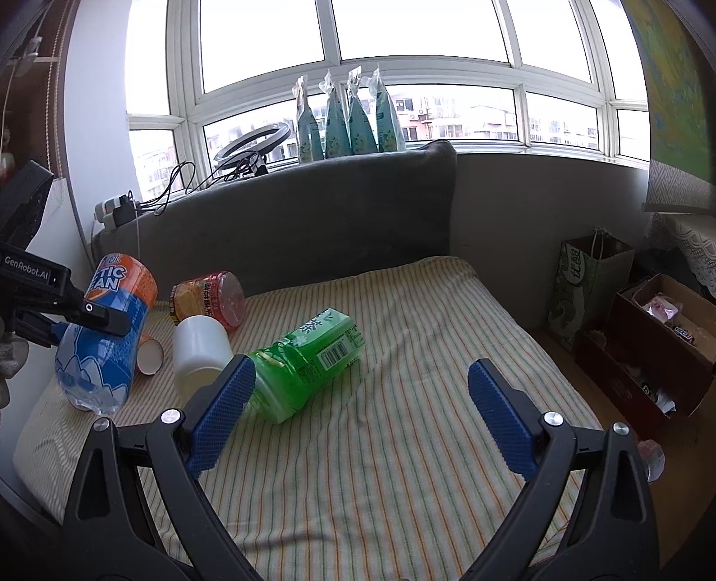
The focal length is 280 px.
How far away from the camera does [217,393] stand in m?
0.082

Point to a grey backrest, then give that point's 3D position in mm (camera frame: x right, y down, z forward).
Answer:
[290,233], at (-114, -97, 454)

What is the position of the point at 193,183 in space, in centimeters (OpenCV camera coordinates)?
(-74.6, -48.0, 103.2)

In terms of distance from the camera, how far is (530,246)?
491 millimetres

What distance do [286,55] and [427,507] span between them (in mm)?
1397

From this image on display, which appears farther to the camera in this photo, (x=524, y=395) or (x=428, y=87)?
(x=428, y=87)

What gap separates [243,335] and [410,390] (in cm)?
23.7

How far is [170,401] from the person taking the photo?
0.816 ft

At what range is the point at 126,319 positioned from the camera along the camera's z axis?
0.476 feet

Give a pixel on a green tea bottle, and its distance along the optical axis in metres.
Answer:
(308,358), 0.224 metres

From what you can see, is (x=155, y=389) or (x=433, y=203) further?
(x=433, y=203)

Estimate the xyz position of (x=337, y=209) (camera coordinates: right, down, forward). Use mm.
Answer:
(-33, -133, 443)

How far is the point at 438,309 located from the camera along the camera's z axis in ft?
1.067

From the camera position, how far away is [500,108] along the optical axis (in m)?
0.984

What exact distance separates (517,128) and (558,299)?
1.009 metres

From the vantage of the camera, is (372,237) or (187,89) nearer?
(372,237)

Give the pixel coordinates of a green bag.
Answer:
[583, 291]

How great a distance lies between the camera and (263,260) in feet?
1.540

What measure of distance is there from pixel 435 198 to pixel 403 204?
0.057m

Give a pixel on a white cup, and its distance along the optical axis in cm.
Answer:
(199, 350), 22.4 cm

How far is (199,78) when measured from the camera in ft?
2.705
